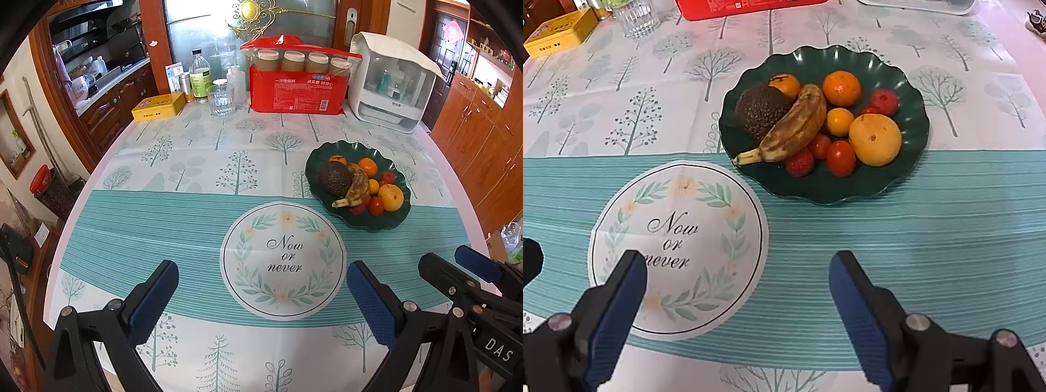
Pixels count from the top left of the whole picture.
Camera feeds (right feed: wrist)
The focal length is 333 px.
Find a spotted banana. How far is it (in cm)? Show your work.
Location: (794, 127)
Opposite edges: (776, 124), (801, 149)
Apparent size = √((801 - 776)² + (149 - 124)²) = 35 px
Physical size ≈ 3.3 cm
Depth = focal length · physical size / apparent size = 333 · 3.3 / 35 = 31.4 cm
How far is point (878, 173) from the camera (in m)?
0.310
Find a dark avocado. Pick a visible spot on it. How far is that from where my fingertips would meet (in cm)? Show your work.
Where the fingertips would meet: at (740, 259), depth ≈ 12.9 cm
Dark avocado: at (761, 109), depth ≈ 34.1 cm
Forward = object depth - fingertip depth = 34.1 - 12.9 = 21.2 cm
Right of the fingertips ≈ 2.3 cm
Down from the fingertips ≈ -9.7 cm
Distance = √(forward² + right² + down²) = √(21.2² + 2.3² + (-9.7)²) = 23.4 cm
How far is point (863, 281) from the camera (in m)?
0.093
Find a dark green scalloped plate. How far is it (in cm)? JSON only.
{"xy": [913, 98], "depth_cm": 34.6}
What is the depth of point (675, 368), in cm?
25.8
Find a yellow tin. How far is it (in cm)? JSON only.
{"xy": [563, 39], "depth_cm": 64.4}
